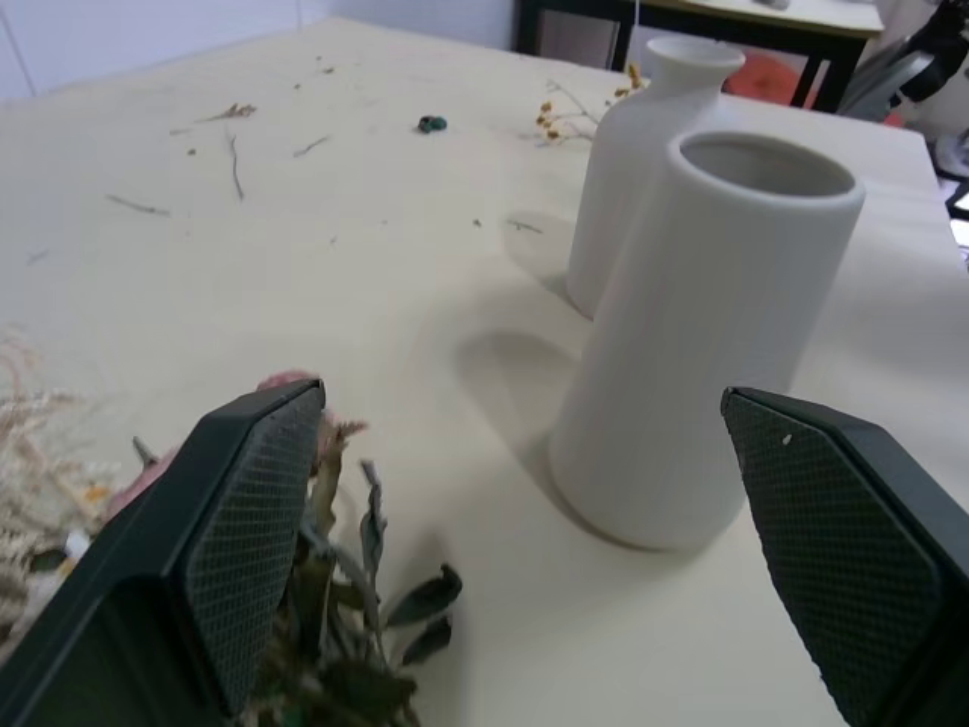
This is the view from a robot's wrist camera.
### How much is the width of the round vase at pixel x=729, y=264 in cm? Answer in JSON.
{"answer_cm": 6.5}

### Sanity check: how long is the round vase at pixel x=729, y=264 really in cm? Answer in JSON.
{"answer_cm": 14.7}

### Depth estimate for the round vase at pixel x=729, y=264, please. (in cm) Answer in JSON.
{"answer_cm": 16.6}

